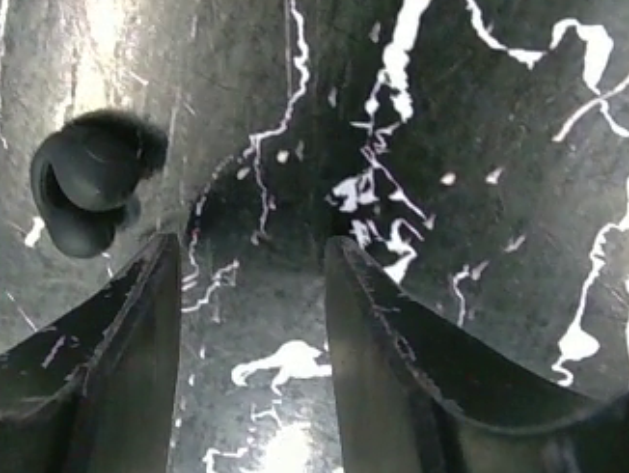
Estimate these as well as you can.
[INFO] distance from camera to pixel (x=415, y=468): 2.7 inches.
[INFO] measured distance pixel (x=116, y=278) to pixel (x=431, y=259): 2.5 inches.
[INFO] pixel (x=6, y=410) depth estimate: 2.8 inches.
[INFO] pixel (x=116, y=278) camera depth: 4.7 inches.
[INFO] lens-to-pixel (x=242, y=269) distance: 6.2 inches.
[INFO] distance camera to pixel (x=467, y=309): 6.1 inches.
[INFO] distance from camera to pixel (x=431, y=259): 6.0 inches.
